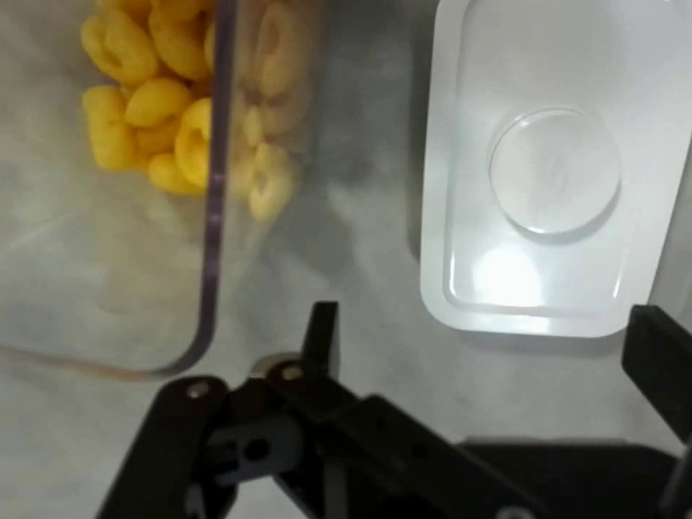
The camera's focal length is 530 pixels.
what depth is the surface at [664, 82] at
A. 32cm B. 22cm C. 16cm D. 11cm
B. 22cm
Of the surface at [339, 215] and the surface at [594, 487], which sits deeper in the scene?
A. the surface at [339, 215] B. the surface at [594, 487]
A. the surface at [339, 215]
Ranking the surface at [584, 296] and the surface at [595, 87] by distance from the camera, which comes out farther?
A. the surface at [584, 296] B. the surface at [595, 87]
A. the surface at [584, 296]
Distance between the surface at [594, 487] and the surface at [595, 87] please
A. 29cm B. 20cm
B. 20cm
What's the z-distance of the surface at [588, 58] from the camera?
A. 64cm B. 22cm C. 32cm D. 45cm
B. 22cm
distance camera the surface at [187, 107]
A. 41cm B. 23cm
B. 23cm
